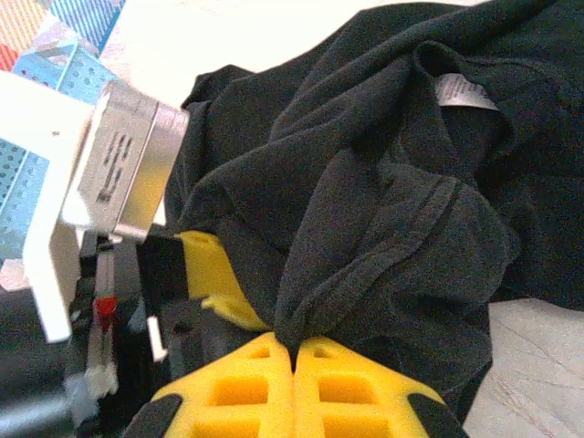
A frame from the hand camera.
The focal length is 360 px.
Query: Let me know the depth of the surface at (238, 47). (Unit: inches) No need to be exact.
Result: I'd say 16 inches.
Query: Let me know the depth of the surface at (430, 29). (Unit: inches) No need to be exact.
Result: I'd say 7 inches.
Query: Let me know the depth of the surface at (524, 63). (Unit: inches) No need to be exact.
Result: I'd say 7 inches.
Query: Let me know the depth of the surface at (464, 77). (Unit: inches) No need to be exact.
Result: I'd say 7 inches.
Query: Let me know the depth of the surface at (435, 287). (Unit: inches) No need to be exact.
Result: I'd say 4 inches.
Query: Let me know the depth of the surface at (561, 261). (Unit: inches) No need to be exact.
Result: I'd say 7 inches.
